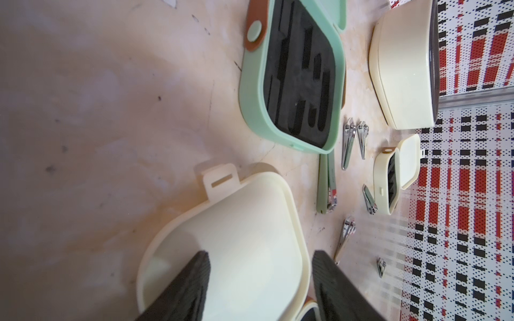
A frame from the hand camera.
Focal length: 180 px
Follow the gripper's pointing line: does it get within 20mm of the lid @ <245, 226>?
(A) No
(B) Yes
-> (B) Yes
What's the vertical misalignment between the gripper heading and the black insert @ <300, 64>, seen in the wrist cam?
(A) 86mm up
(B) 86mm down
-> (A) 86mm up
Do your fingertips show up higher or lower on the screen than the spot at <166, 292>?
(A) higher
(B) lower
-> (A) higher
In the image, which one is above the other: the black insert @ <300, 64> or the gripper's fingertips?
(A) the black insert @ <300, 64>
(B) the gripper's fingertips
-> (A) the black insert @ <300, 64>
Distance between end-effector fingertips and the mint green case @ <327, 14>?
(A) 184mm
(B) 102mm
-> (A) 184mm
